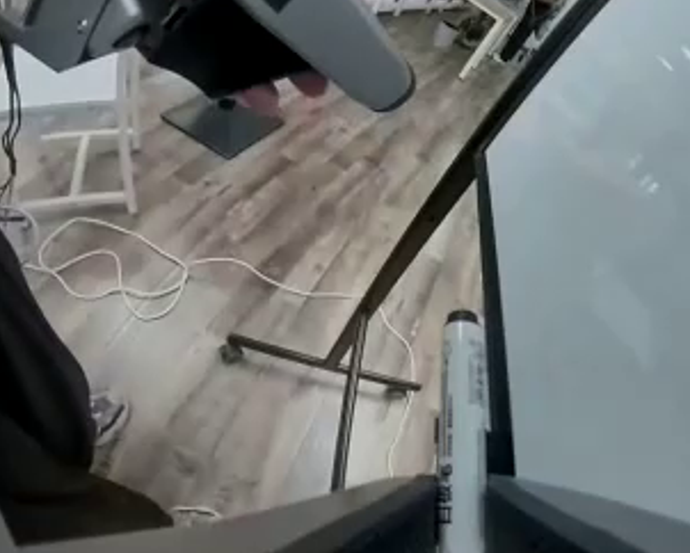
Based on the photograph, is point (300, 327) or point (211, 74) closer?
point (211, 74)

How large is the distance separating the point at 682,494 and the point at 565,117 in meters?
0.274

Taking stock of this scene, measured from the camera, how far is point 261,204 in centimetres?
135.3

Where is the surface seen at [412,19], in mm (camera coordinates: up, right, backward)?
(2891, 563, -3449)

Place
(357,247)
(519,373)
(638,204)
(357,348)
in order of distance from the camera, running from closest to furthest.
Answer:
(638,204) → (519,373) → (357,348) → (357,247)

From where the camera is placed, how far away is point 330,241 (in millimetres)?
1356

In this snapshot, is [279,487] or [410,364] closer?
[279,487]

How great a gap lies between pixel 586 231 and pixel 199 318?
105.5 centimetres

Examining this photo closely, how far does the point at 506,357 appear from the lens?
20.4 centimetres

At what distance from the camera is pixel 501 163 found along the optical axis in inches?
12.78

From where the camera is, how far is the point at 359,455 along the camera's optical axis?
0.929 meters

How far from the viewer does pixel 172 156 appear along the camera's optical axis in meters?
1.359

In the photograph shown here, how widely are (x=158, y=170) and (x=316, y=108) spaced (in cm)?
87.9

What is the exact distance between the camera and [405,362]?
1.167m

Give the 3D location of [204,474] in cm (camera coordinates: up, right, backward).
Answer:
(-47.5, -37.8, -81.5)

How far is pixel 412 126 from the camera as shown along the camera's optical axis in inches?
80.74

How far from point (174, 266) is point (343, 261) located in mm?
567

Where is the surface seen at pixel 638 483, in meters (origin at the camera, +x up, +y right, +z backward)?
(-0.079, 0.106, -0.085)

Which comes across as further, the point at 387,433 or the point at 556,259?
the point at 387,433

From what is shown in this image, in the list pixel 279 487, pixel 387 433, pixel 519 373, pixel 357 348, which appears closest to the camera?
pixel 519 373

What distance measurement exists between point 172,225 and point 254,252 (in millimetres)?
293

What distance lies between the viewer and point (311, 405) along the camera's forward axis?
3.234 ft

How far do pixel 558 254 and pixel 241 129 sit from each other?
1609mm
